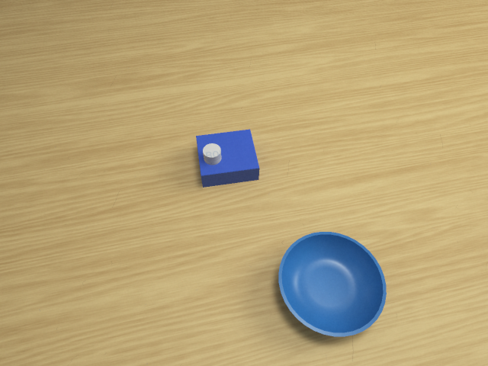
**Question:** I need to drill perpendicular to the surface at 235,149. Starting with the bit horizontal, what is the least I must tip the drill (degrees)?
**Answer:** 90°

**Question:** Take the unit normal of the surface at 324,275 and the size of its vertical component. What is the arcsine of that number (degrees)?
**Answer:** 90°

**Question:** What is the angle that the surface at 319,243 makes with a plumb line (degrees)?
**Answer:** 39°

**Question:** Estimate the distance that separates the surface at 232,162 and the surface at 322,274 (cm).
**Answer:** 15.4 centimetres

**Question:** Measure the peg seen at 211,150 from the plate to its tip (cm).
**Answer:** 1.4 centimetres

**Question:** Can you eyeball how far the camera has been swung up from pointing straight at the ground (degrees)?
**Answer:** 34°

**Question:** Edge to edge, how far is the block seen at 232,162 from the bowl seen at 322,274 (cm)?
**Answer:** 9.3 centimetres

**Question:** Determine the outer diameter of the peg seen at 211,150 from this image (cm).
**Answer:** 2.0 centimetres

